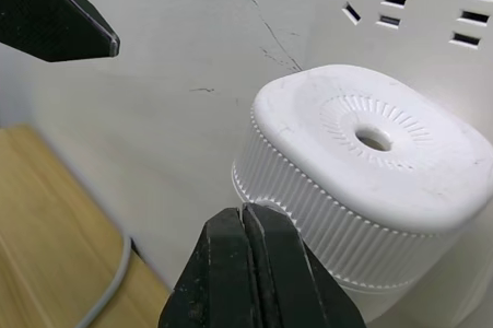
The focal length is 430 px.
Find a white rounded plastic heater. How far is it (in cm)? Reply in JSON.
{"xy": [379, 176], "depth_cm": 9.8}
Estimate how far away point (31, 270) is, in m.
0.368
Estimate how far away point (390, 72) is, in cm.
15.0
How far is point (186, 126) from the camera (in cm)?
30.8
